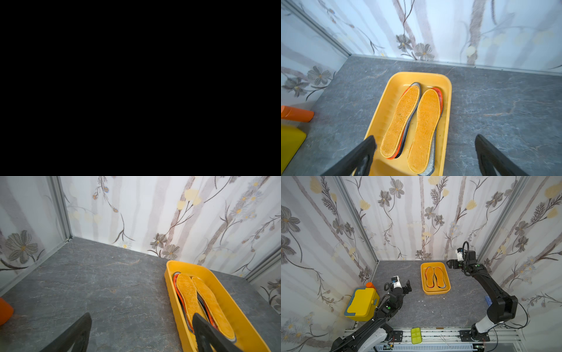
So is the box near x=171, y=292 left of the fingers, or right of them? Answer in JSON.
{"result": "right"}
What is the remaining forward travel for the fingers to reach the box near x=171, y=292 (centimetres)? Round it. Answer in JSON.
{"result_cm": 20}
